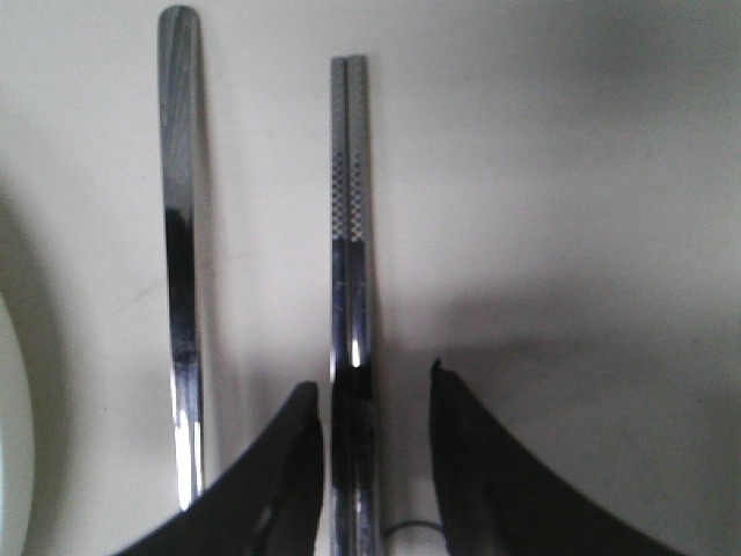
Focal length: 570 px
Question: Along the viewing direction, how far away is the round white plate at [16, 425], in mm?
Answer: 137 mm.

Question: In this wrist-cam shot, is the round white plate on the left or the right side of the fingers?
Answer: Left.

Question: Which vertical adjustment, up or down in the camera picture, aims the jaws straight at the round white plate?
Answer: Down.

